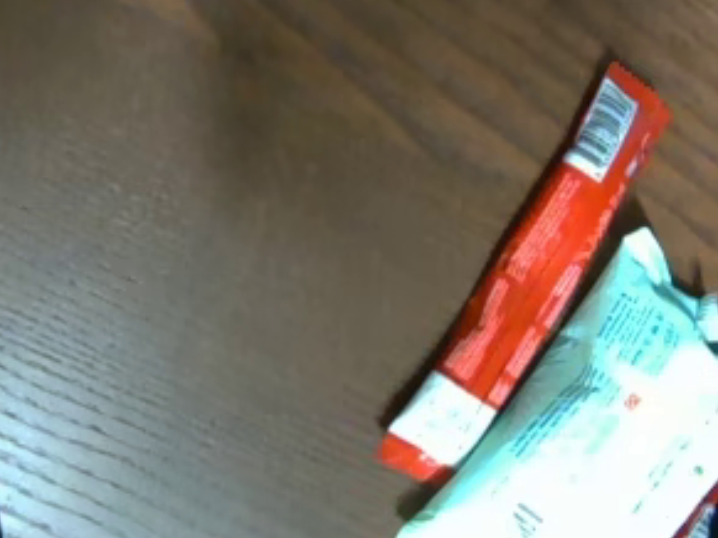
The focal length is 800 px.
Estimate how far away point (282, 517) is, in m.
0.27
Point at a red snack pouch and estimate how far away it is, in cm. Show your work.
Position in the image: (526, 289)
Opposite edges: (414, 474), (646, 87)
Apparent size = sqrt((646 - 414)^2 + (474 - 87)^2) = 451 px
Physical size ≈ 15.4 cm
Depth = focal length * physical size / apparent size = 800 * 15.4 / 451 = 27.3 cm
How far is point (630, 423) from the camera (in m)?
0.26
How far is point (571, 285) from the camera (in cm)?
27.0
